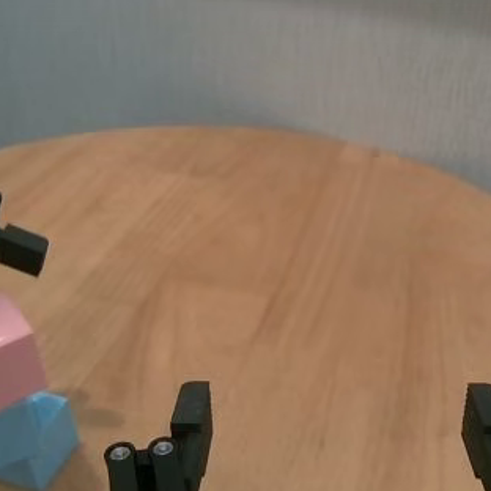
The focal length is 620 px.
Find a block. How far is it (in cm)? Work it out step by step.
Position in the image: (33, 472)
Edges: (19, 485), (68, 403)
Span in the image = sqrt((68 - 19)^2 + (485 - 403)^2) = 96 px
Real span: about 4.0 cm
Distance = focal length * real span / span in the image = 620 * 4.0 / 96 = 25.8 cm
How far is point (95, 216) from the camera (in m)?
0.471
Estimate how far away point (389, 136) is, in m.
0.564
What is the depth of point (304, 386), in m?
0.331
